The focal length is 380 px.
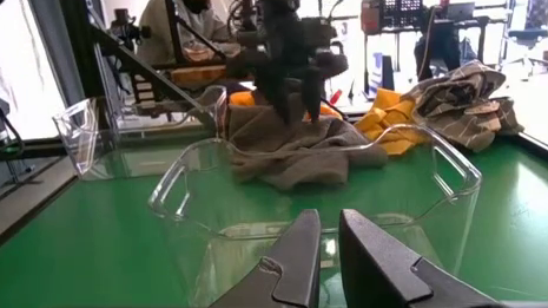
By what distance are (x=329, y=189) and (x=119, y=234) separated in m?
0.272

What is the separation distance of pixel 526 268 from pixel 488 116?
0.322m

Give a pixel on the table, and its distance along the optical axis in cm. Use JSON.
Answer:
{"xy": [199, 73], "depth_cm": 99.5}

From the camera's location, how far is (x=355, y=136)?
0.588m

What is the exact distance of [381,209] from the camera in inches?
18.35

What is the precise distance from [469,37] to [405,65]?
777mm

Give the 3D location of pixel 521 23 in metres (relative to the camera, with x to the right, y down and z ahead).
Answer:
(2.480, -1.312, 3.675)

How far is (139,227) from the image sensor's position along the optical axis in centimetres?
48.0

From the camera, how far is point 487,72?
599 mm

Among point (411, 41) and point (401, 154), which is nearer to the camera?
point (401, 154)

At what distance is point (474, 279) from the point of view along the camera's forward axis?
0.328m

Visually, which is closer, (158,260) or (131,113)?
(158,260)

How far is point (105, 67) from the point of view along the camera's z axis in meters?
0.755

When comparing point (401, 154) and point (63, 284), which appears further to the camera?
point (401, 154)

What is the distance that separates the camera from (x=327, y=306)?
314 mm

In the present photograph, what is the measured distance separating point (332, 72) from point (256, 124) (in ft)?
0.464

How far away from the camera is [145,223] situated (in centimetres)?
48.8

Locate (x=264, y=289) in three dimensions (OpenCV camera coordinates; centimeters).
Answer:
(-0.1, 2.2, 6.3)
